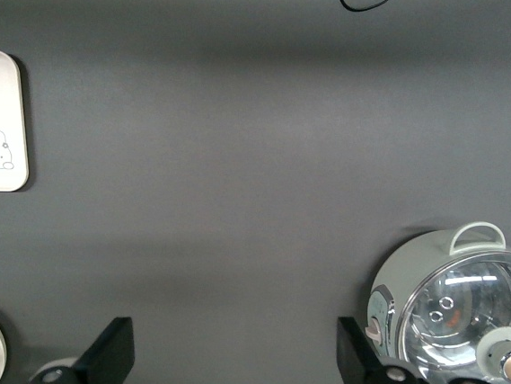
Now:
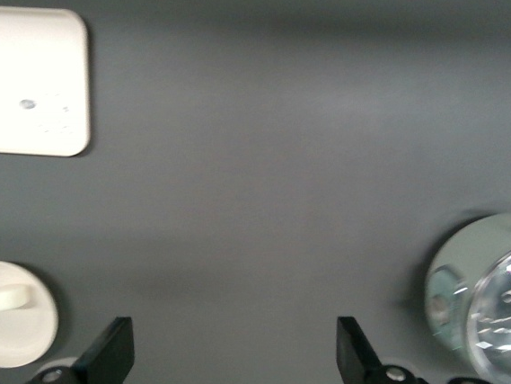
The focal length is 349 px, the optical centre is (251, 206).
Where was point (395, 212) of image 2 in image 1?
[335, 232]
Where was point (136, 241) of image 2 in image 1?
[82, 271]
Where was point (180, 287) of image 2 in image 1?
[128, 314]
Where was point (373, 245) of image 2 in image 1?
[315, 266]
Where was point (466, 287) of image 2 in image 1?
[396, 308]
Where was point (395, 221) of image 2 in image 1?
[335, 241]
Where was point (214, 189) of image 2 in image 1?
[154, 217]
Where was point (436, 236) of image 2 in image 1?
[377, 254]
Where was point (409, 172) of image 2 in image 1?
[345, 192]
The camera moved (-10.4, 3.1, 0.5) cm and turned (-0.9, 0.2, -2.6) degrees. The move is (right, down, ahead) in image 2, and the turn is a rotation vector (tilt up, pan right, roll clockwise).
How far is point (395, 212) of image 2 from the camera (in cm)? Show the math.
Match in image 1: (335, 232)
Lens distortion: small
Without the rotation = (335, 232) rotated by (0.9, -0.2, 2.6) degrees = (332, 230)
Disparity in x = 332 - 395 = -63 px
Pixels from centre = 332 - 251 = 81 px
Depth = (focal length · move right - pixels from centre · move ahead) / disparity = (349 · (-10.4) - 81 · 0.5) / (-63) = (-3629.6 - 40.5) / (-63) = -3670.1 / (-63) = 58.3 cm
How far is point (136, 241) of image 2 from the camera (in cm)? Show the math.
Match in image 1: (82, 271)
Lens distortion: small
Without the rotation = (82, 271) rotated by (0.9, -0.2, 2.6) degrees = (78, 258)
Disparity in x = 78 - 136 = -58 px
Pixels from centre = 78 - 251 = -173 px
Depth = (focal length · move right - pixels from centre · move ahead) / disparity = (349 · (-10.4) - (-173) · 0.5) / (-58) = (-3629.6 - (-86.5)) / (-58) = -3543.1 / (-58) = 61.1 cm
